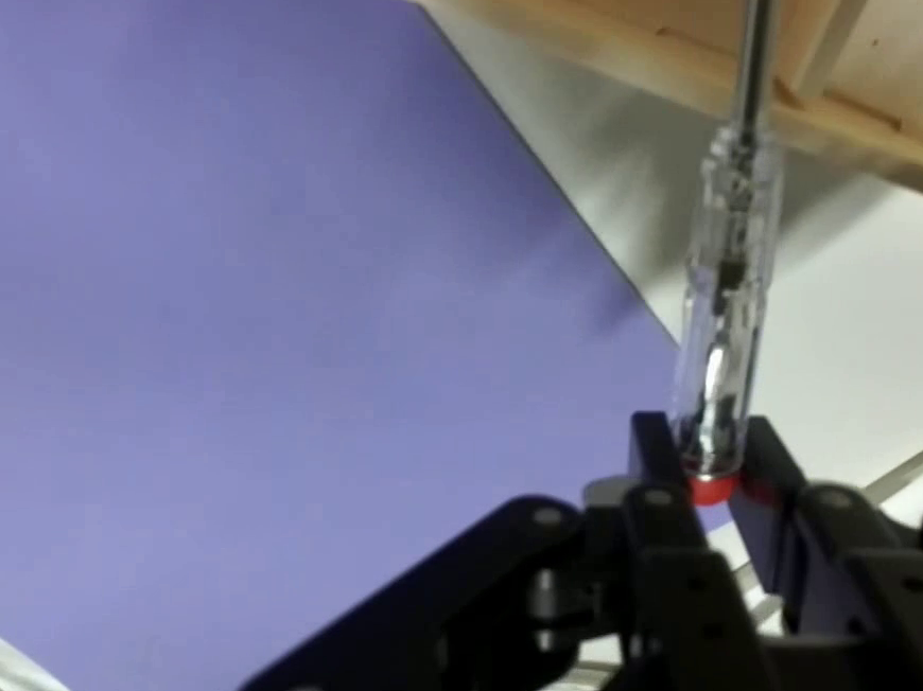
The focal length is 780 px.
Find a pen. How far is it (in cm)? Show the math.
Location: (726, 281)
Edge pixels: (689, 244), (772, 256)
Span in pixels = √((772 − 689)² + (256 − 244)²) = 84 px
Physical span ≈ 1.6 cm
Depth = focal length × physical span / span in pixels = 780 × 1.6 / 84 = 14.9 cm
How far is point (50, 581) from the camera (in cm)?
26.8
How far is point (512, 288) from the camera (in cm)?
21.1
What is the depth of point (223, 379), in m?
0.22
